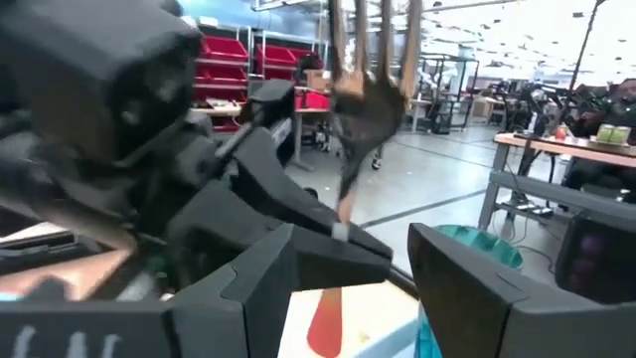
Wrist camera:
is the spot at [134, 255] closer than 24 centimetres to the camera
Yes.
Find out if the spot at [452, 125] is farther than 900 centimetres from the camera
No.
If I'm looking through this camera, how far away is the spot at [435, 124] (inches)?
204.0 inches.
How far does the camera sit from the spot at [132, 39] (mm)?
104 millimetres.
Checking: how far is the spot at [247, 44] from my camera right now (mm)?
4178 millimetres.
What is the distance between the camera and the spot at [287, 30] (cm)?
469.1 centimetres.
